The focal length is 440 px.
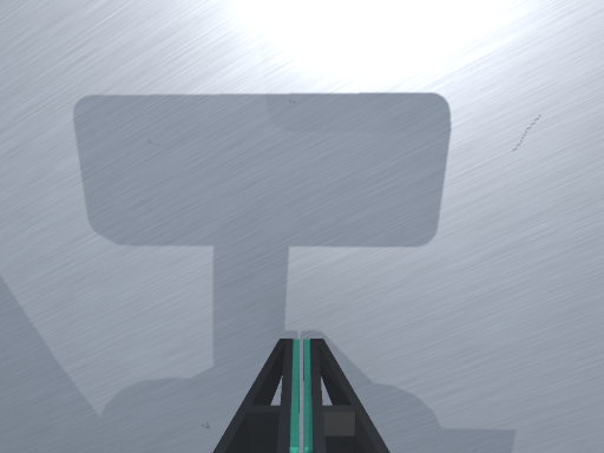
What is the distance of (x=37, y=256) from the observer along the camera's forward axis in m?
0.103

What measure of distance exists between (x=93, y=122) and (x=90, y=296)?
0.043 meters

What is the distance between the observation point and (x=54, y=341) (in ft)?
0.370

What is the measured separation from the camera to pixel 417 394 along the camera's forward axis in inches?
4.49

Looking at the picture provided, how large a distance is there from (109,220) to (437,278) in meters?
0.076

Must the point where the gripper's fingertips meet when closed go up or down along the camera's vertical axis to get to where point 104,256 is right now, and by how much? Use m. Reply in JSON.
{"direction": "up", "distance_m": 0.022}

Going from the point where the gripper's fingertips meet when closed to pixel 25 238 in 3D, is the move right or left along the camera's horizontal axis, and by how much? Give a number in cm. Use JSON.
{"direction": "left", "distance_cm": 6.4}

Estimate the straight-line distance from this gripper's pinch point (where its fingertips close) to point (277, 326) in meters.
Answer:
0.009

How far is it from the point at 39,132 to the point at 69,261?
0.099 ft

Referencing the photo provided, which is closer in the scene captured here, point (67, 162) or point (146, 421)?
point (67, 162)

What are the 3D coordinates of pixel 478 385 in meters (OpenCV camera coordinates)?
(0.045, 0.041, 0.112)

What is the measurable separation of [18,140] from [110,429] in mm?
82

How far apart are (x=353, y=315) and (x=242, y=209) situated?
3.7 centimetres

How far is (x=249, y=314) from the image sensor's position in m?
0.107

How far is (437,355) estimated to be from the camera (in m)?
0.109

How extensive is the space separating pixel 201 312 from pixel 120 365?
2.8 centimetres

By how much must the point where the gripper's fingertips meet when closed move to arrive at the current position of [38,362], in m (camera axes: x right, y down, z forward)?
(-0.069, 0.007, 0.013)

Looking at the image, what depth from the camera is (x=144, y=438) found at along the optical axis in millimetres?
124

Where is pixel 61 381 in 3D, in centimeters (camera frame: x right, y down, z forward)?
(-6.4, 4.2, 11.8)

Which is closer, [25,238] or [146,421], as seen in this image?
[25,238]

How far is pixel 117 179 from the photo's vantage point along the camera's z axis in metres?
0.095

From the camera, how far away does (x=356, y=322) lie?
0.106 m

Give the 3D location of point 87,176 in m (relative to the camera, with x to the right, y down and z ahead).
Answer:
(-0.047, -0.011, 0.095)

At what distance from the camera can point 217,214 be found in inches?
3.83
